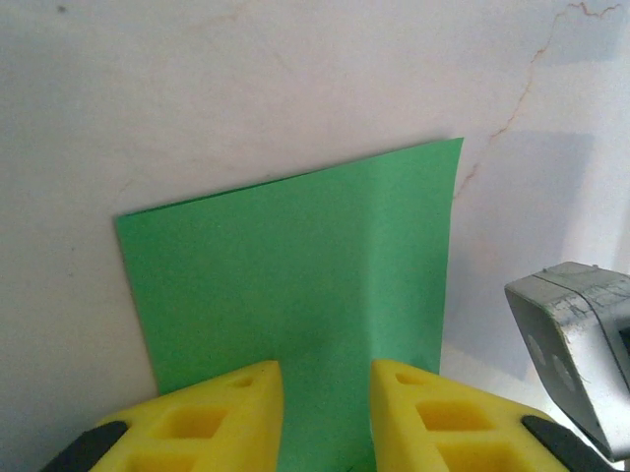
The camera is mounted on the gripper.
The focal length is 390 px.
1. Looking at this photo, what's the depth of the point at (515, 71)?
Its depth is about 13.3 cm.
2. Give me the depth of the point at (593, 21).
I'd estimate 16.5 cm.
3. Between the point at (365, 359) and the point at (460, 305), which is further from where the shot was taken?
The point at (460, 305) is further away.
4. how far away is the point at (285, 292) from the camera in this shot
The camera is 8.9 cm from the point at (285, 292).
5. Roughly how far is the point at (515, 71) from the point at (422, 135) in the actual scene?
roughly 5.5 cm
